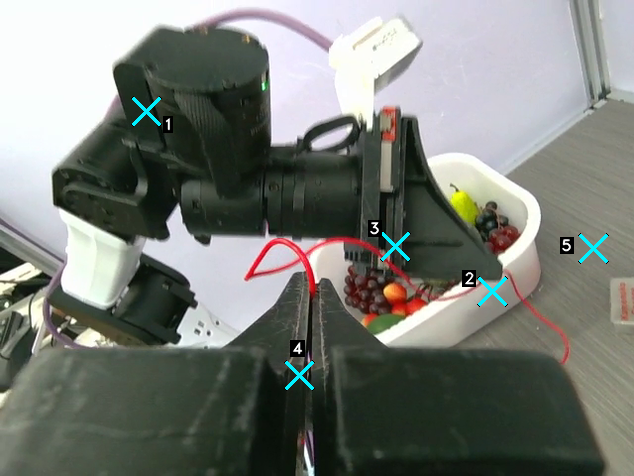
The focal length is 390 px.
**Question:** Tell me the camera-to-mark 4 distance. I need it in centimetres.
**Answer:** Approx. 6.7 centimeters.

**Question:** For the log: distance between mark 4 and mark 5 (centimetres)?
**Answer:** Approx. 65.9 centimeters.

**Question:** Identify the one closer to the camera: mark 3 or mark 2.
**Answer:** Mark 3.

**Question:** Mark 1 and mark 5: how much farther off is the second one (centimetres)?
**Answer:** Approx. 38.6 centimeters.

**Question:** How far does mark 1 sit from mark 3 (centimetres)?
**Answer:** Approx. 15.2 centimeters.

